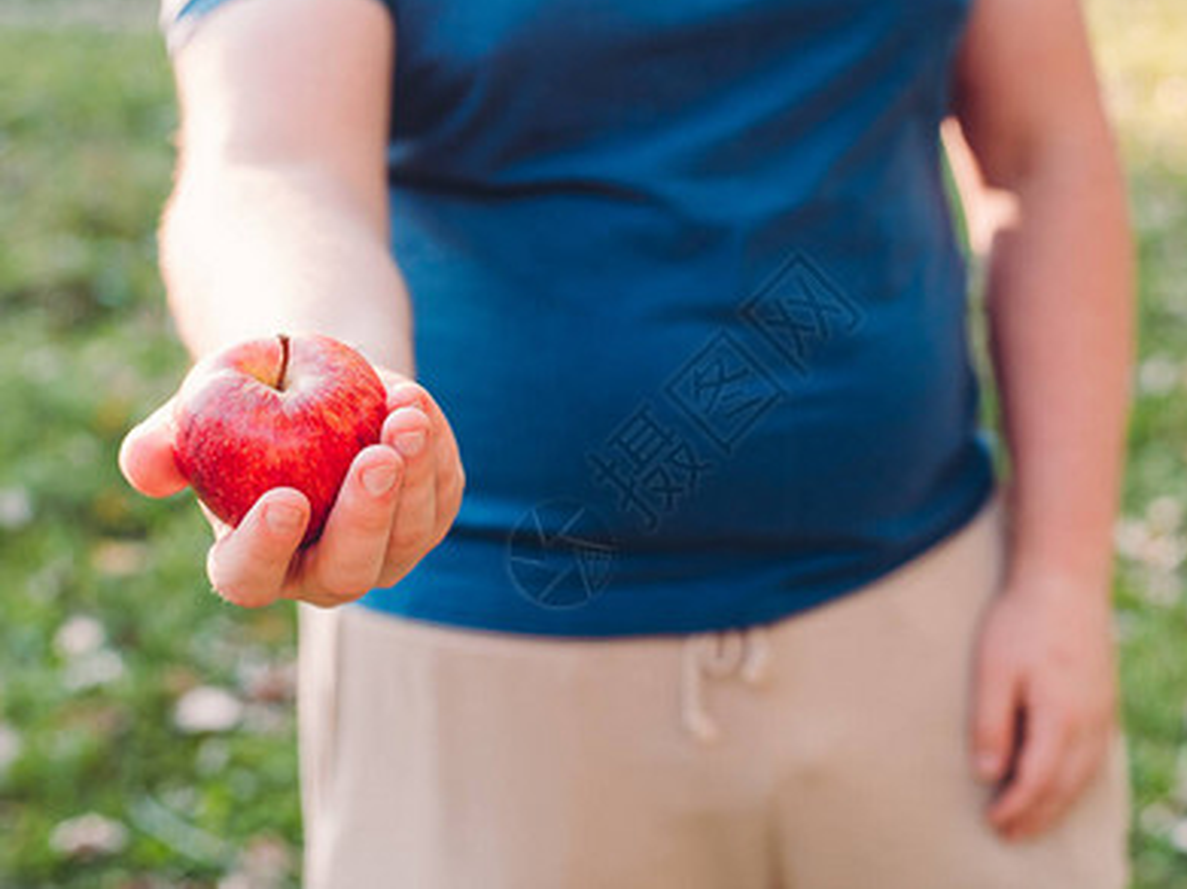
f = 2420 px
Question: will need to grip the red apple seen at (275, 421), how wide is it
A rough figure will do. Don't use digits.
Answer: Seventy-four millimetres.

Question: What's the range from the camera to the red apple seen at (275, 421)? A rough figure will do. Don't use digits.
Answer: Eight hundred twenty-eight millimetres.

